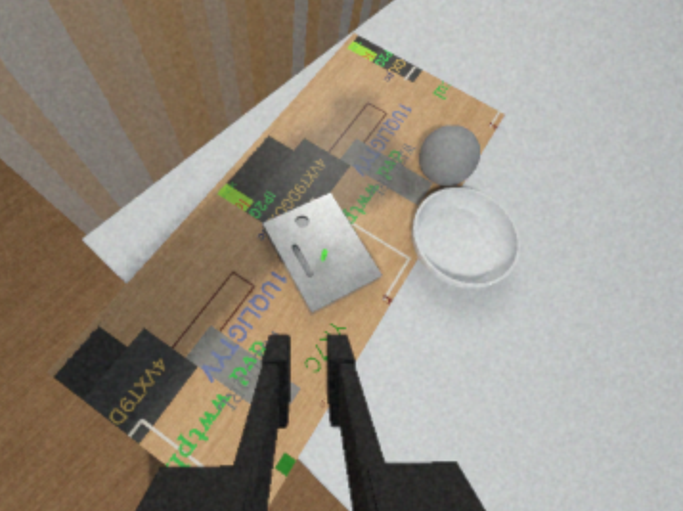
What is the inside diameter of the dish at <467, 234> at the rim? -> Roughly 11.8 centimetres.
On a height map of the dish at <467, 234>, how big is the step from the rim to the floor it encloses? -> Roughly 2.5 centimetres.
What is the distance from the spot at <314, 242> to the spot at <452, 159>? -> Roughly 18.1 centimetres.
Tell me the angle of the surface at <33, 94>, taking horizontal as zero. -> Roughly 90°.
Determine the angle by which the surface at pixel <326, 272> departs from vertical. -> Roughly 90°.
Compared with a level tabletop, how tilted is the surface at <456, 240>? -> Roughly 0°.
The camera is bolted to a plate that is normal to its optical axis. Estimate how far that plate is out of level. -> Roughly 24°.
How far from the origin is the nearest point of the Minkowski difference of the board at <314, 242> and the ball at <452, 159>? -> Roughly 11.3 centimetres.
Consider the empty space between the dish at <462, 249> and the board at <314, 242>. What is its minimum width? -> Roughly 4.8 centimetres.
